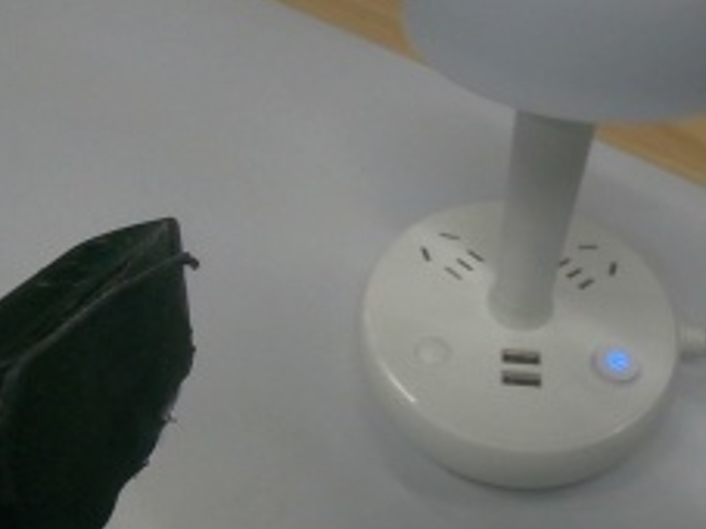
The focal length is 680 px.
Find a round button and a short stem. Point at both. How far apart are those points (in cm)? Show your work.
Round button: at (614, 359), depth: about 23.2 cm
Short stem: at (552, 141), depth: about 18.8 cm
Difference in the image plane: about 7.6 cm
Depth difference = 23.2 - 18.8 = 4.4 cm
Total distance = sqrt(difference in the image plane^2 + depth difference^2) = sqrt(7.6^2 + 4.4^2) = 8.8 cm
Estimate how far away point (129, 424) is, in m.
0.073
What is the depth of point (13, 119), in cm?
36.0
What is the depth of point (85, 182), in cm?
32.7
